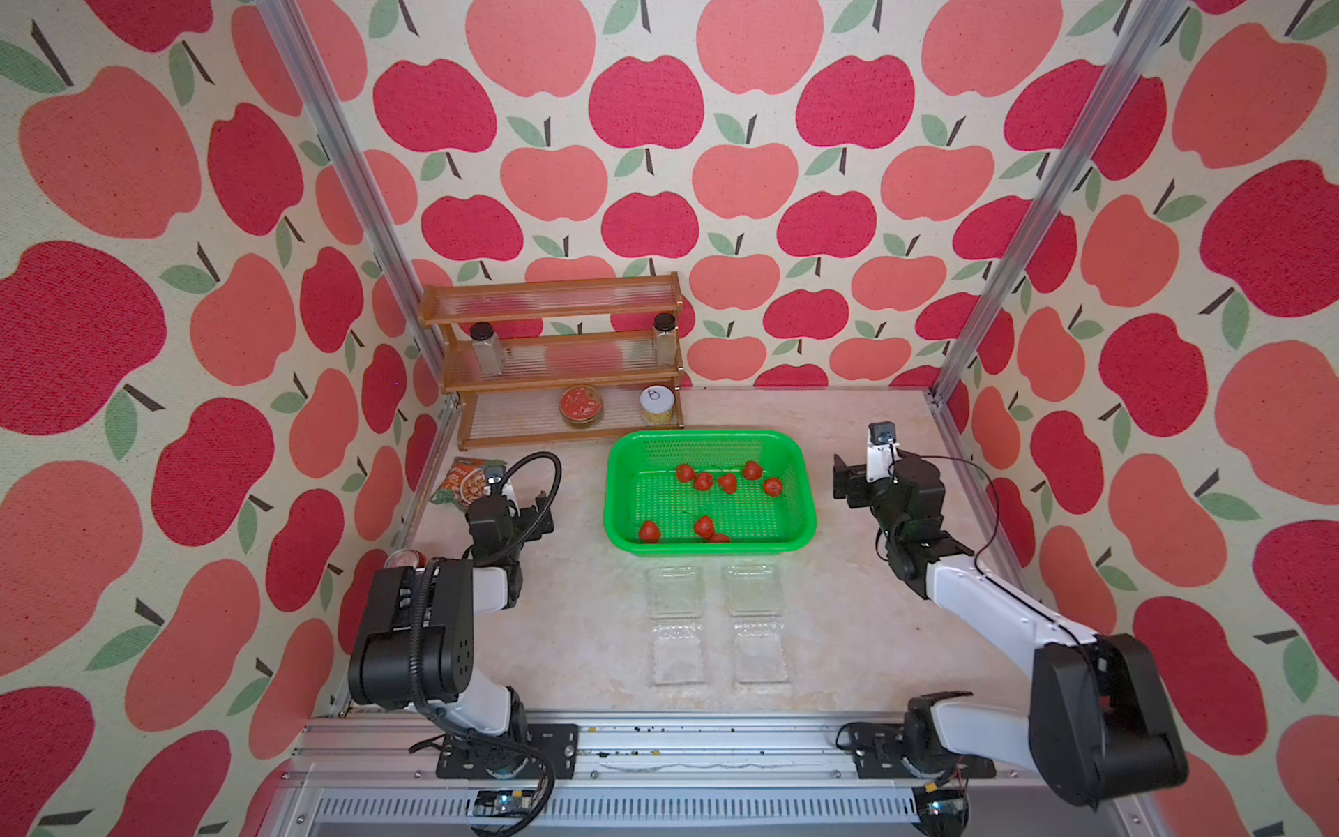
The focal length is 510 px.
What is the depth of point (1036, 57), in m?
0.770
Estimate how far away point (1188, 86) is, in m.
0.680
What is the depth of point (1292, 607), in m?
0.554
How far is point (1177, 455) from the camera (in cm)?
68.3
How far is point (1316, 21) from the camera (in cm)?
53.8
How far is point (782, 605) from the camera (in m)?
0.897
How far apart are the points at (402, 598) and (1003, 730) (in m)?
0.637
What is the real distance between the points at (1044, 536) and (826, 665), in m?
0.475
